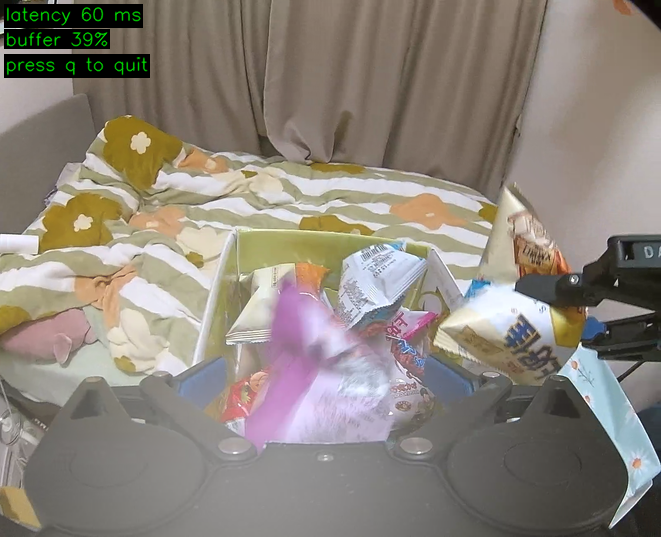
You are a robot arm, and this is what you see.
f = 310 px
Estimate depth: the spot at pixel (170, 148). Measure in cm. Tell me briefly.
88.3 centimeters.
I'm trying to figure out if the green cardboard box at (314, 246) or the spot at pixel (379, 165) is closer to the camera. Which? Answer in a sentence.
Pretty sure it's the green cardboard box at (314, 246).
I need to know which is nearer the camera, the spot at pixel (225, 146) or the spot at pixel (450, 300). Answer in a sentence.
The spot at pixel (450, 300) is nearer.
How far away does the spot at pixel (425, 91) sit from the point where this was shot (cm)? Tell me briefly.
Somewhere near 111.7 centimeters.
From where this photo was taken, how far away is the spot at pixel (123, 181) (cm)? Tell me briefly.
83.3 centimeters.
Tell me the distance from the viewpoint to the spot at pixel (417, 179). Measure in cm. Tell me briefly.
Roughly 124.2 centimeters.
